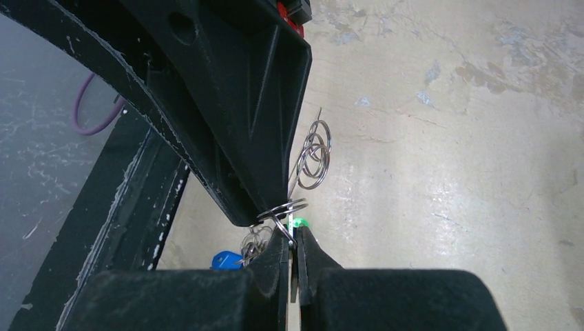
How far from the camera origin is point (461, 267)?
262 mm

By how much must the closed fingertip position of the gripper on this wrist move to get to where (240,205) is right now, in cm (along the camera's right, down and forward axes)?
(-2.3, -1.1, -1.9)

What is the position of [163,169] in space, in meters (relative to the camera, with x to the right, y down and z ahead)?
(-0.150, 0.000, 0.333)

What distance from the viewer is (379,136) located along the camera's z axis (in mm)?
328

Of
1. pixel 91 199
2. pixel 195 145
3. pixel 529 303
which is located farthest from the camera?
pixel 91 199

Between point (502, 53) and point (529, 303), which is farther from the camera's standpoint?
point (502, 53)

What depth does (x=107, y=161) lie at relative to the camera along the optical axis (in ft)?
1.116

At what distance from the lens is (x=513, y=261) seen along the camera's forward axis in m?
0.260

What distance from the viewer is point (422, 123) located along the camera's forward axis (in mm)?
330

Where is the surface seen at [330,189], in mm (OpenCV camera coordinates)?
(34, 20, 307)

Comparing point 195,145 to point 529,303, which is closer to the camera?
point 195,145

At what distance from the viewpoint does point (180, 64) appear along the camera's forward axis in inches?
3.68

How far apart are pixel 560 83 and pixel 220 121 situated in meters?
0.408

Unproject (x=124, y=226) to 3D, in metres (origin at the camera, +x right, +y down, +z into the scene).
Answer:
(-0.179, 0.058, 0.306)

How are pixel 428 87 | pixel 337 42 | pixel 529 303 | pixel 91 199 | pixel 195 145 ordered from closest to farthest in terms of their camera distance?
pixel 195 145, pixel 529 303, pixel 91 199, pixel 428 87, pixel 337 42

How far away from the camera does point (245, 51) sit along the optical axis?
0.121 m

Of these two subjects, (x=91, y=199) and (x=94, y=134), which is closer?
(x=91, y=199)

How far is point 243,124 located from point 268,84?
2.6 cm

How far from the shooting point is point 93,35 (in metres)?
0.096

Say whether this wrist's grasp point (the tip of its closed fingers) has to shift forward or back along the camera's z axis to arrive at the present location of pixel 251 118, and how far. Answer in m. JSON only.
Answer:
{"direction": "back", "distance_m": 0.032}

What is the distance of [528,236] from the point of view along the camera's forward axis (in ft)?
0.880

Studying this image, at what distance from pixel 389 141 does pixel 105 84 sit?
374 millimetres

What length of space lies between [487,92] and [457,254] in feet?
0.638

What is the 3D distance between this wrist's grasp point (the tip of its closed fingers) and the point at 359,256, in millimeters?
150

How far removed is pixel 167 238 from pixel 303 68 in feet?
0.791

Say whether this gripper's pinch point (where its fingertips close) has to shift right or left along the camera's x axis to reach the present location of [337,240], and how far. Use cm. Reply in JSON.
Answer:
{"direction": "right", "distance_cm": 4.0}

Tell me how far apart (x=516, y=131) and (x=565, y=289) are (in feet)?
0.515
